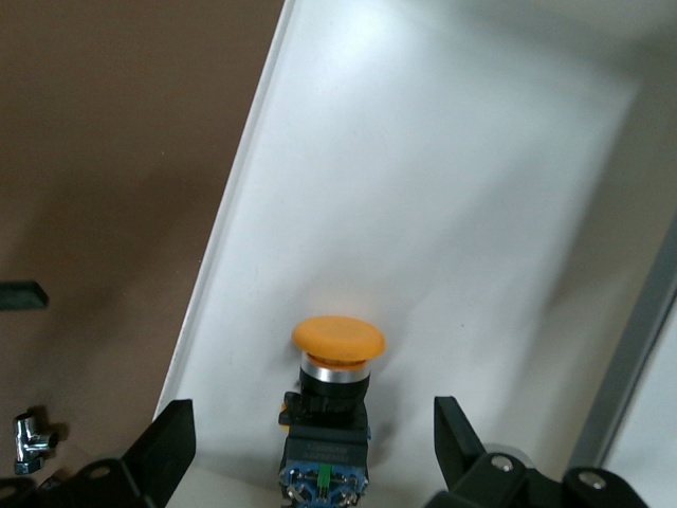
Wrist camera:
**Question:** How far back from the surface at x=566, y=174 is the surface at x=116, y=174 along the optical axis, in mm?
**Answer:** 212

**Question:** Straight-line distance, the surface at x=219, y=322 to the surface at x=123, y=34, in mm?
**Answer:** 332

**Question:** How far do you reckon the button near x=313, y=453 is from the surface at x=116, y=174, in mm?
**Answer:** 344

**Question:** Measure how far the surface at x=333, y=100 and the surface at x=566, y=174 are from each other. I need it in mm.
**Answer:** 108

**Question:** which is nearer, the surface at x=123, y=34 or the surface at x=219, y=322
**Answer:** surface at x=219, y=322

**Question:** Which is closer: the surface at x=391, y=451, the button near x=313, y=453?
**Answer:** button near x=313, y=453

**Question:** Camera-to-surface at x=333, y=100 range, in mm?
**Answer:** 178

